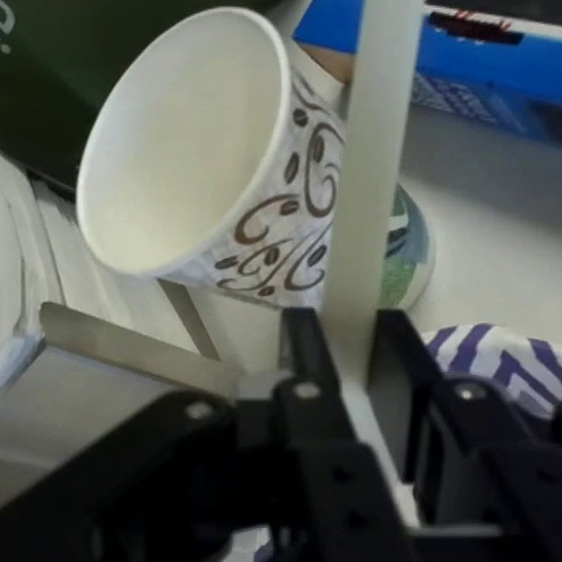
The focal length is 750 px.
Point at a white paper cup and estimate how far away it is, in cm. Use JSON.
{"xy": [211, 164], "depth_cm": 25.1}
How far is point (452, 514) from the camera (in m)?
0.117
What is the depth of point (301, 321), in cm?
16.0
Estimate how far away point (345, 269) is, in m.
0.163
